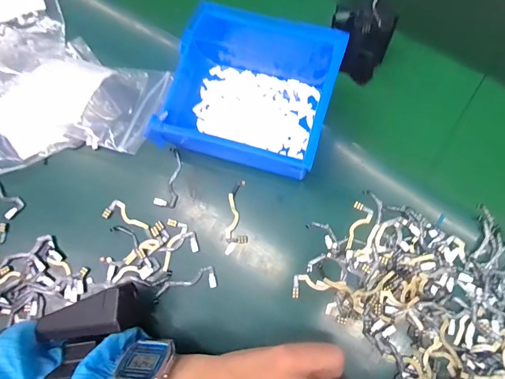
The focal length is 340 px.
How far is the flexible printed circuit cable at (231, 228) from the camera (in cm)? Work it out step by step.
Edges: (244, 180), (226, 255)
Real size ≈ 6.6 cm
Apparent size = √((244 - 226)² + (255 - 180)²) = 77 px
Depth = focal length × real size / apparent size = 340 × 6.6 / 77 = 29.1 cm
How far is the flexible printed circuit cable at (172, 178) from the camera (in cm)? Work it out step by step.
Edges: (177, 149), (159, 207)
Real size ≈ 5.4 cm
Apparent size = √((177 - 159)² + (207 - 149)²) = 61 px
Depth = focal length × real size / apparent size = 340 × 5.4 / 61 = 30.1 cm
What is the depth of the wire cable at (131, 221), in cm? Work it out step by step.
Edges: (106, 207), (160, 229)
Real size ≈ 5.0 cm
Apparent size = √((160 - 106)² + (229 - 207)²) = 58 px
Depth = focal length × real size / apparent size = 340 × 5.0 / 58 = 29.3 cm
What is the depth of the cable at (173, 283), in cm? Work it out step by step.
Edges: (155, 294), (216, 278)
Real size ≈ 5.2 cm
Apparent size = √((216 - 155)² + (294 - 278)²) = 63 px
Depth = focal length × real size / apparent size = 340 × 5.2 / 63 = 28.1 cm
